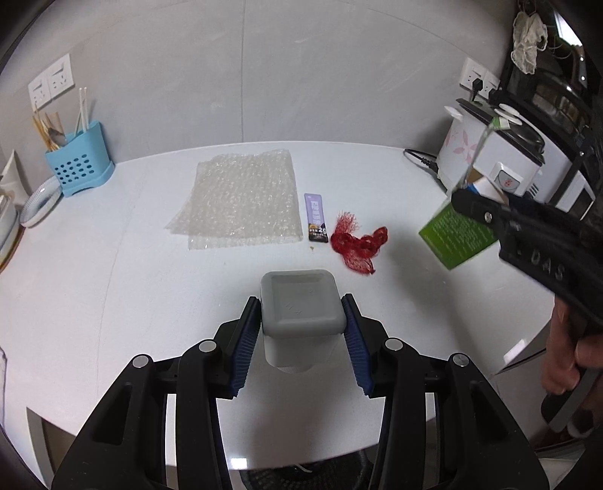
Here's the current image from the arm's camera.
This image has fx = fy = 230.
Need depth of the spot at pixel (159, 288) from the camera.
245 millimeters.
What's the camera depth reading for the purple sachet seen at (316, 218)?
340 millimeters.
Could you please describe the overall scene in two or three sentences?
A white countertop stands against a grey tiled wall, with a sheet of bubble wrap, a small purple packet and a bundle of red netting lying on it. A blue utensil holder is at the left, and a white kitchen appliance is at the right near a wall socket. In the foreground, a black gripper holds a grey and white container, while a hand at the right operates another black gripper next to a green package.
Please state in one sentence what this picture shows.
The picture shows a black gripper holding a grey and white container over a white countertop on which several small items are placed.
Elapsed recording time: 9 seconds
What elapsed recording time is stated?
The stated elapsed recording time is 9 seconds.
What depth would a depth sensor at the camera report for the point seen at (302, 302)?
103 millimeters.
